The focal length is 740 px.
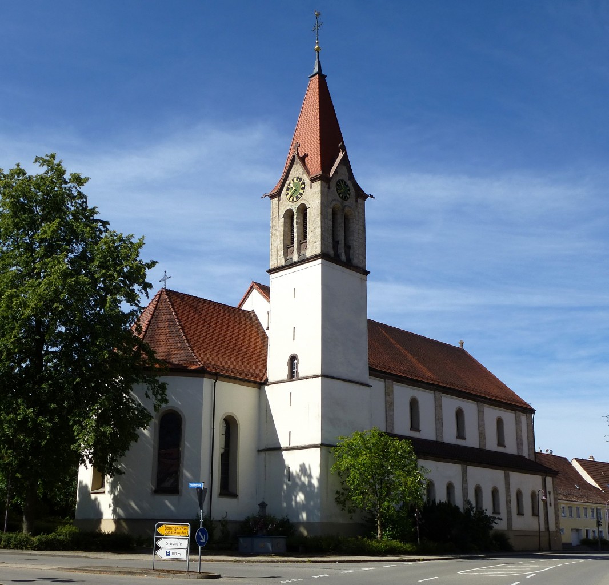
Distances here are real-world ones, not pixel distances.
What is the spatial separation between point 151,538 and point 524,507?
25.6 meters

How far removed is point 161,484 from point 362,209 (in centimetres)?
1700

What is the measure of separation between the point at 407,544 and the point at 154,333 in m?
14.7

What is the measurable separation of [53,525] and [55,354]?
34.9 ft

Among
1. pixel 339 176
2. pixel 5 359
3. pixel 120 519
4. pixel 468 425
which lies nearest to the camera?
pixel 5 359

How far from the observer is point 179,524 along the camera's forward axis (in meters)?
20.0

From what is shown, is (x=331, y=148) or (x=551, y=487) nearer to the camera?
(x=331, y=148)

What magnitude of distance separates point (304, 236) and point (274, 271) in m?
2.30

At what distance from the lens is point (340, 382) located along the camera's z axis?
35.0m

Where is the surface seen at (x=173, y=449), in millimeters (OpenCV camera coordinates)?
(-5734, 6859, 32562)

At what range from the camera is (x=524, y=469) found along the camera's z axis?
46.9 meters

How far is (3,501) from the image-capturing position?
30.0 meters

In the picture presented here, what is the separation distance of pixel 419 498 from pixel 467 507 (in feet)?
24.9

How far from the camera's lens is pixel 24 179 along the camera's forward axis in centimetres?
2922

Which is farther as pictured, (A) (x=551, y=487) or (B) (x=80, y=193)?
(A) (x=551, y=487)

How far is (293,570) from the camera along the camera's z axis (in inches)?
866

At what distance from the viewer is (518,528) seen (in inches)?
1779

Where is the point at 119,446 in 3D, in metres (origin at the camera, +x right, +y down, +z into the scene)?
(-7.12, 5.91, 28.58)

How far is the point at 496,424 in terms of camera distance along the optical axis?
49125 millimetres

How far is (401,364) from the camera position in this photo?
42.3 metres

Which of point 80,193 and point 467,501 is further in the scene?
point 467,501

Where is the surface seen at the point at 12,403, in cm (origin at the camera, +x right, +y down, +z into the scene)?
(-1051, 399, 2677)

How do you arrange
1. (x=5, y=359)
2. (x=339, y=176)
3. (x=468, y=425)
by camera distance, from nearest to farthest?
(x=5, y=359) < (x=339, y=176) < (x=468, y=425)
